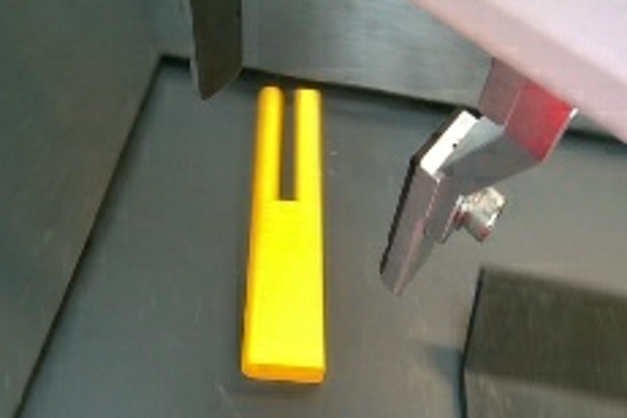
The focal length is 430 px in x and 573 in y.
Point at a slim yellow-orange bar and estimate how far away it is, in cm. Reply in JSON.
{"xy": [283, 321], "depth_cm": 20.8}
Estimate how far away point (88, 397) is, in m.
0.20
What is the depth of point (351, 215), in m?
0.26
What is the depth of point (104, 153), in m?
0.25
